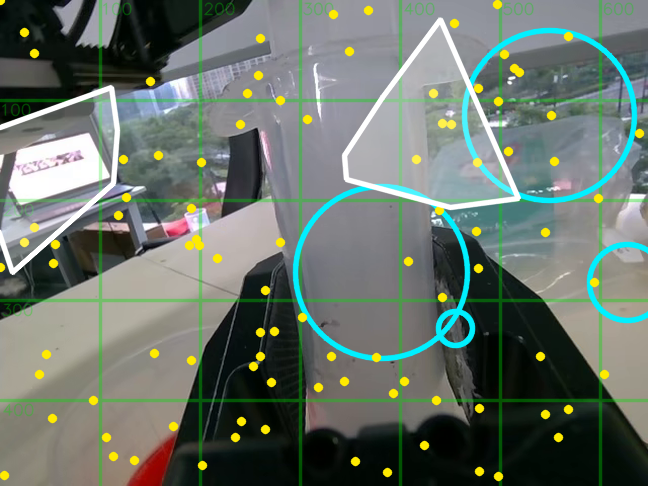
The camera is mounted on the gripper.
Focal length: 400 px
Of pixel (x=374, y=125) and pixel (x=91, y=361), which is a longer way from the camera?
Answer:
pixel (x=91, y=361)
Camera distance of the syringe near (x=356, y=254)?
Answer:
0.077 metres
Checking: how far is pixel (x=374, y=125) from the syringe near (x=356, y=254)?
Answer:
0.024 metres
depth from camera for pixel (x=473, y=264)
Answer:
0.074 metres
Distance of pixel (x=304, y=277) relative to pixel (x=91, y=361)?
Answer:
0.355 metres
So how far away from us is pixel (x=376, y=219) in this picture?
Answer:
0.076 metres
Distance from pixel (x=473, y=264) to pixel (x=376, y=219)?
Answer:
0.020 metres
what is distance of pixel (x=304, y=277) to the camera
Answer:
0.082 metres
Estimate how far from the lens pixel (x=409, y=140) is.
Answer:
0.076 metres
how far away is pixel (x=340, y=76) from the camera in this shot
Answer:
0.071 metres
